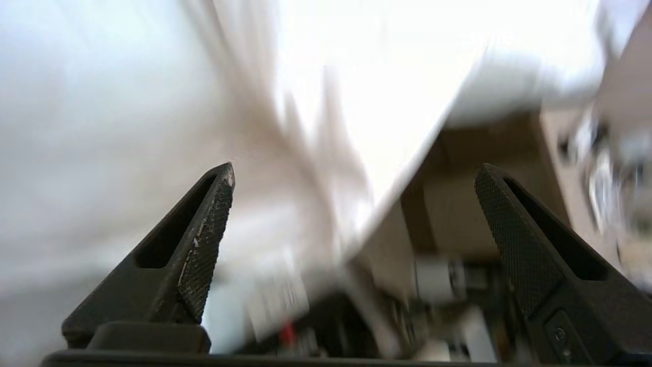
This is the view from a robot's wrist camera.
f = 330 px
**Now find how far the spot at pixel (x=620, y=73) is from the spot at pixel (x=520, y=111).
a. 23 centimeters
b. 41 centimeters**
b

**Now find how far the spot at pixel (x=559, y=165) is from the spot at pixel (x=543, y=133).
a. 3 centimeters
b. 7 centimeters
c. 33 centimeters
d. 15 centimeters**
b

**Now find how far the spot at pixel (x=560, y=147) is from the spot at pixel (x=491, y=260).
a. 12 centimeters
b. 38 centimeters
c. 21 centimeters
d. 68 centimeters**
b

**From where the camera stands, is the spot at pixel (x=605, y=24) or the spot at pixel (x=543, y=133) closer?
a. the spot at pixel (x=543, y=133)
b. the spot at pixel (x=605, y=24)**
a

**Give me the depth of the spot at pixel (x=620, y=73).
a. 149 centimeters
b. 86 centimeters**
b

